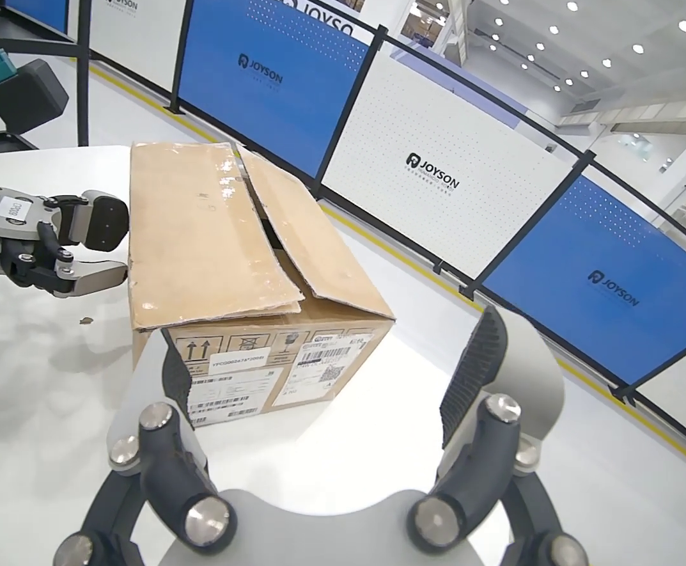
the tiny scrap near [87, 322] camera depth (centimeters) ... 35.4
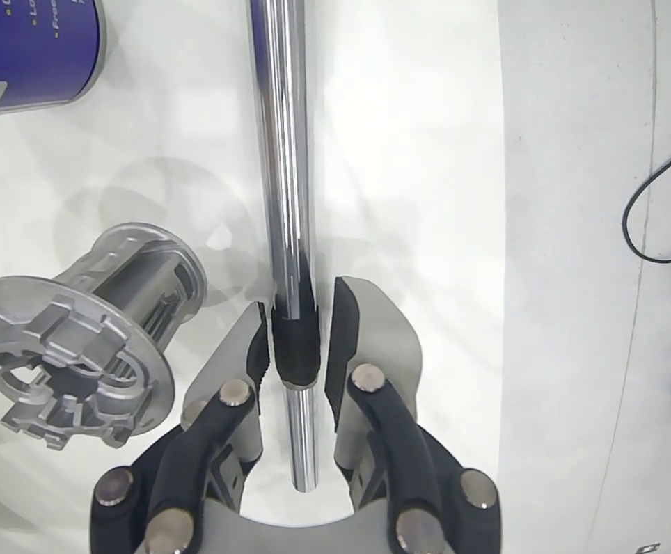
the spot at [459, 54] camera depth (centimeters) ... 11.5
